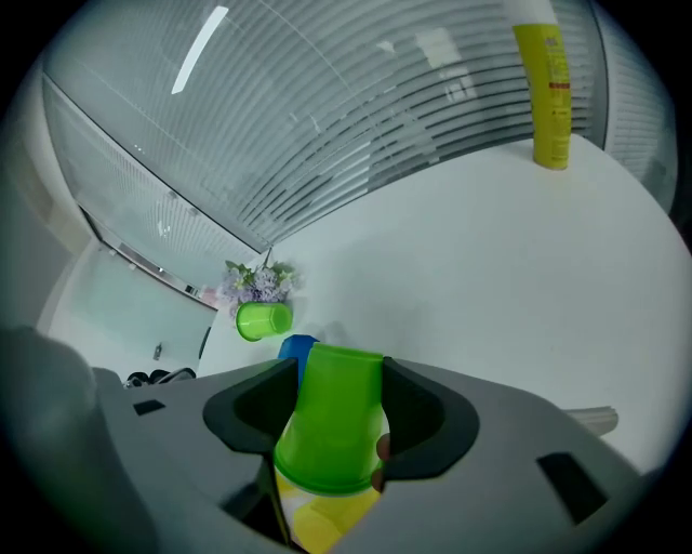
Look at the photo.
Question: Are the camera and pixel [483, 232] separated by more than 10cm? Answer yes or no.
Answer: yes

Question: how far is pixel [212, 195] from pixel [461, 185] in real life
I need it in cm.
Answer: 60.3cm

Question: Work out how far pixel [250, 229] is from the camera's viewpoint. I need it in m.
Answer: 0.497m

